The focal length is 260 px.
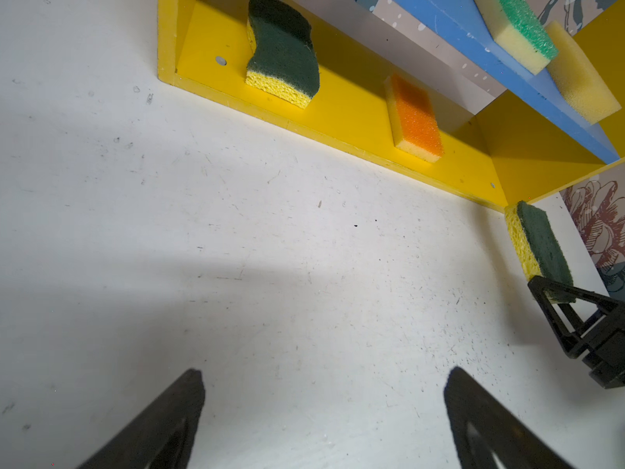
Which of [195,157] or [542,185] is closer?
[195,157]

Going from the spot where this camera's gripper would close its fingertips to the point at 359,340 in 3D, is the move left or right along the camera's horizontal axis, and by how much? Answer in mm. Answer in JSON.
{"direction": "right", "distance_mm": 36}

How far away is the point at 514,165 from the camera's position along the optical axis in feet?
1.381

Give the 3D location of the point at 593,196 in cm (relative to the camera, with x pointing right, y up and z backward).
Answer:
(67.2, 8.5, -60.4)

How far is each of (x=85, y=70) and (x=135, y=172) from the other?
84mm

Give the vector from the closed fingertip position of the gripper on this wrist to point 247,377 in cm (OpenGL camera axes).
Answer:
(-4.4, -3.5, -7.6)

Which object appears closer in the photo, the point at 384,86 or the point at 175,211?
the point at 175,211

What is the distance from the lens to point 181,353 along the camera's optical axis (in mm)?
160

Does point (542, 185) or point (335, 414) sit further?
point (542, 185)

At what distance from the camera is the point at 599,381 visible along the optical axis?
22.4cm

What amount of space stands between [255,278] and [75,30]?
221 mm

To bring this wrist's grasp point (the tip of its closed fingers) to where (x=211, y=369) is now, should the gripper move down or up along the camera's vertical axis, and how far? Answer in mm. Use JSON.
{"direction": "down", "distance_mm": 27}

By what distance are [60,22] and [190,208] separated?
16.3 cm

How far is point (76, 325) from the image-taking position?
145 mm

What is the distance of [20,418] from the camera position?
0.412 feet

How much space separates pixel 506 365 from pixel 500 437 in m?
0.297

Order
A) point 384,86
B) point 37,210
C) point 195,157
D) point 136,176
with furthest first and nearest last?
point 384,86 → point 195,157 → point 136,176 → point 37,210

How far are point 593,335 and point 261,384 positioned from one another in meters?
0.293

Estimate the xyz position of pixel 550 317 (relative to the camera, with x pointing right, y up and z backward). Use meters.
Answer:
(0.253, -0.082, -0.271)

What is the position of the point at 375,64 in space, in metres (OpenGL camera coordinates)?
(0.094, 0.234, -0.382)

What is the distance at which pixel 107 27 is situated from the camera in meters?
0.217

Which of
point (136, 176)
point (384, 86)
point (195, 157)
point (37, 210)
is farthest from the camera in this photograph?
point (384, 86)

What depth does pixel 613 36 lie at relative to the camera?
33.3 centimetres

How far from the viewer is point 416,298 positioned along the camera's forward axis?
26.4cm

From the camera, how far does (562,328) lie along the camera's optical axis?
0.838 feet

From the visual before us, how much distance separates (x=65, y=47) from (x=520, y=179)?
0.559 metres

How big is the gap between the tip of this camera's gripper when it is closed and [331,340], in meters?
0.116
